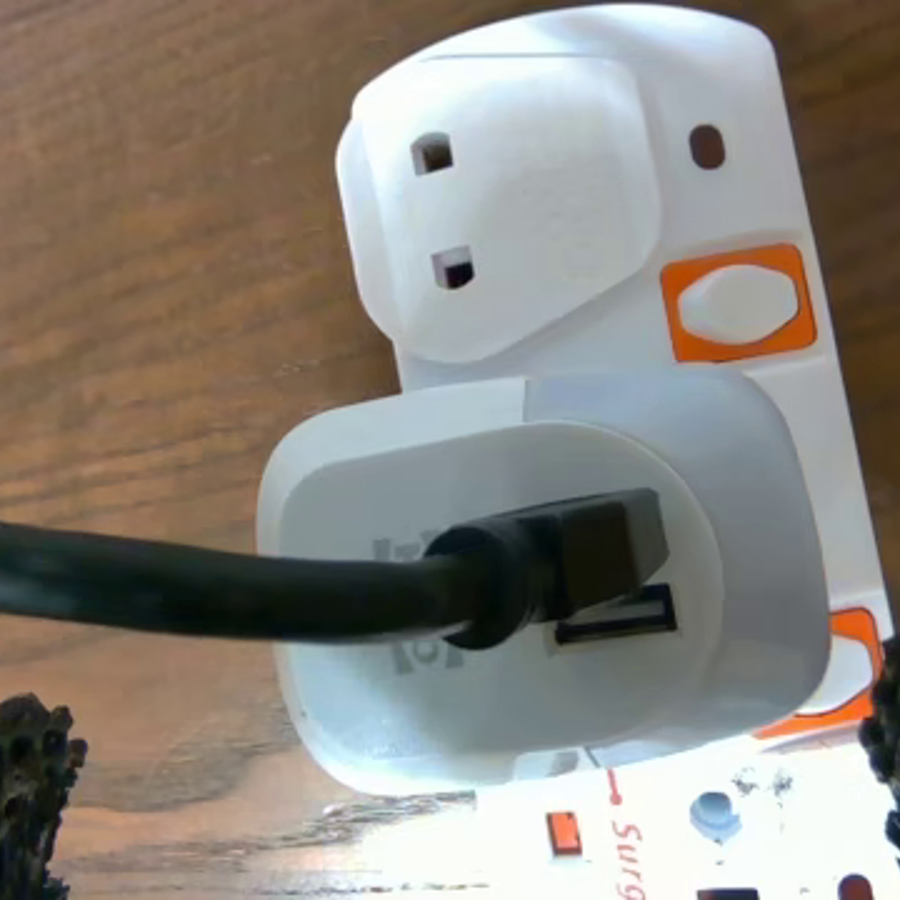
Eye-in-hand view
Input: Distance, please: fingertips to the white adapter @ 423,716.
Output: 0.3 centimeters
